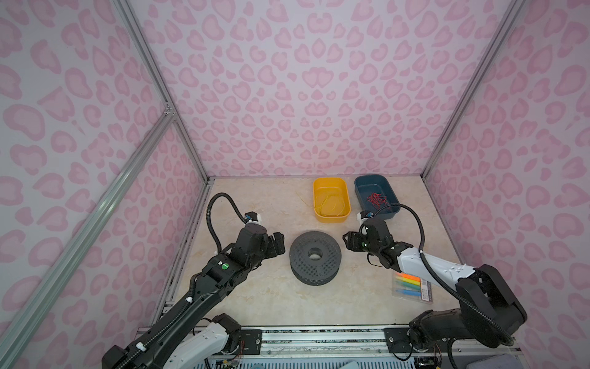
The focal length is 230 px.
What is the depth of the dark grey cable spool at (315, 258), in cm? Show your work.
Physical size: about 19.5 cm
Edge pixels: (289, 258), (341, 258)
Size in pixels = 341 - 289 = 52 px
Depth = focal length * physical size / size in pixels = 230 * 19.5 / 52 = 86.2 cm
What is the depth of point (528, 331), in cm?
70.9
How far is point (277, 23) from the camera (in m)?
0.762
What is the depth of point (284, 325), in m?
0.798
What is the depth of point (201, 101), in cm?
94.9
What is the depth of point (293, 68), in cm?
86.0
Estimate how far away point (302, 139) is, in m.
1.094
